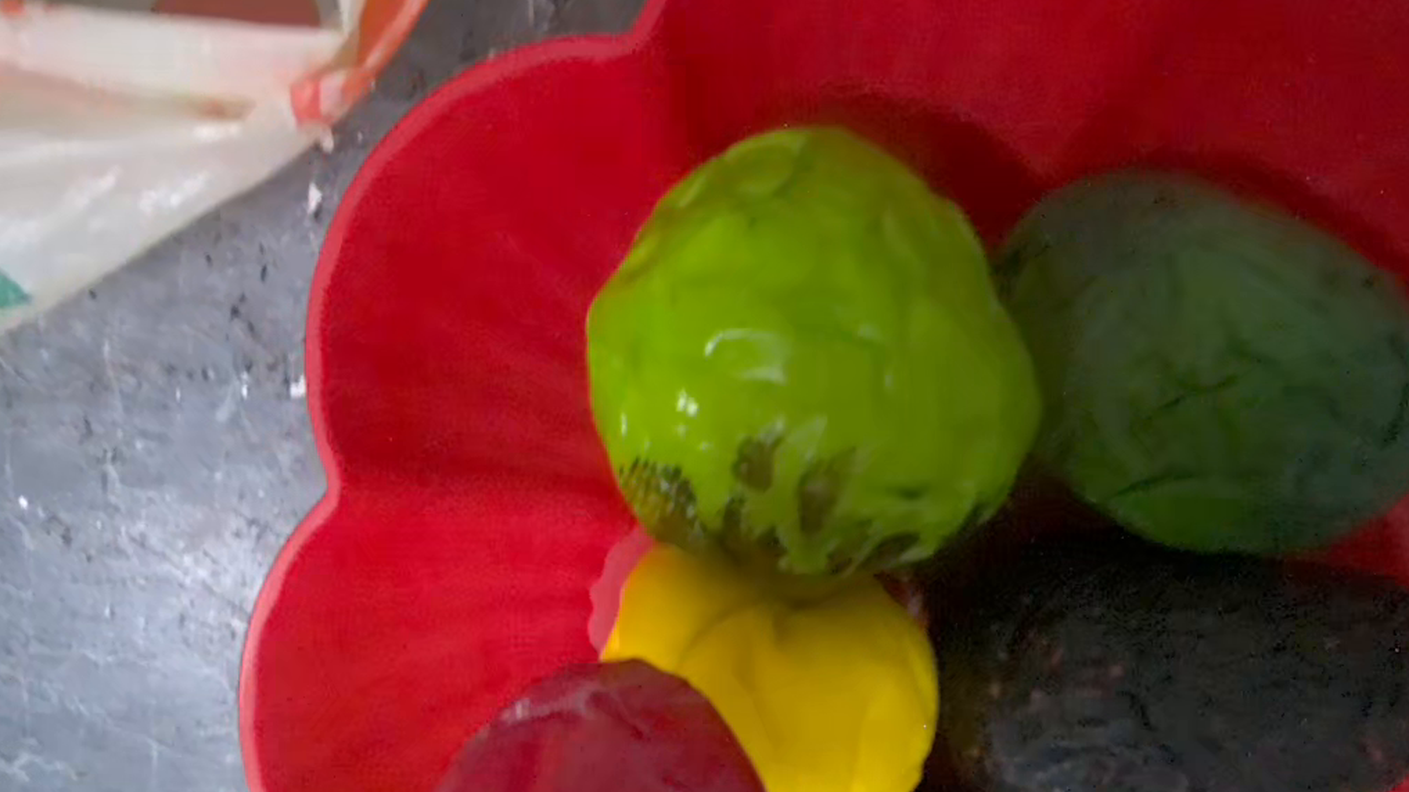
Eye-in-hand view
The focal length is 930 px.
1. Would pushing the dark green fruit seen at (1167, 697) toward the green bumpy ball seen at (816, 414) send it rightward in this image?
No.
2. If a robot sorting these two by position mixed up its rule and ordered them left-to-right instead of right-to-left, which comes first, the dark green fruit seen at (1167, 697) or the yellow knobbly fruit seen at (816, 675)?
The yellow knobbly fruit.
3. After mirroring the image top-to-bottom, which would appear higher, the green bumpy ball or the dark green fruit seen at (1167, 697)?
The dark green fruit.
